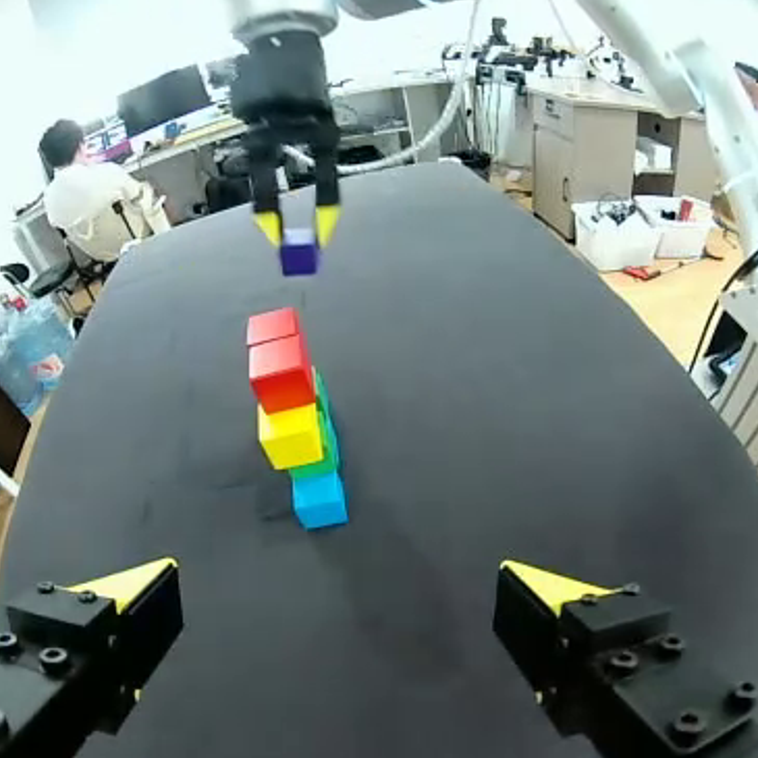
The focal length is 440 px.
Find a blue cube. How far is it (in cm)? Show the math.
Location: (318, 493)
Opposite edges: (293, 505), (344, 497)
Size in pixels = √((344 − 293)² + (505 − 497)²) = 52 px
True size ≈ 3.4 cm
Depth = focal length × true size ÷ size in pixels = 440 × 3.4 ÷ 52 = 28.8 cm
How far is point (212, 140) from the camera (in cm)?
201.1
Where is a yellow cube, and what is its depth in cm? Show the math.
Location: (289, 435)
Opposite edges: (260, 439), (321, 434)
Size in pixels = √((321 − 260)² + (439 − 434)²) = 61 px
True size ≈ 3.4 cm
Depth = focal length × true size ÷ size in pixels = 440 × 3.4 ÷ 61 = 24.5 cm
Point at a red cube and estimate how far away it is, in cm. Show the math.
Location: (281, 368)
Opposite edges: (271, 340), (290, 408)
Size in pixels = √((290 − 271)² + (408 − 340)²) = 71 px
True size ≈ 4.1 cm
Depth = focal length × true size ÷ size in pixels = 440 × 4.1 ÷ 71 = 25.4 cm
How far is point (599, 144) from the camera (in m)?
1.470
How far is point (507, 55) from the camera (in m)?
1.507
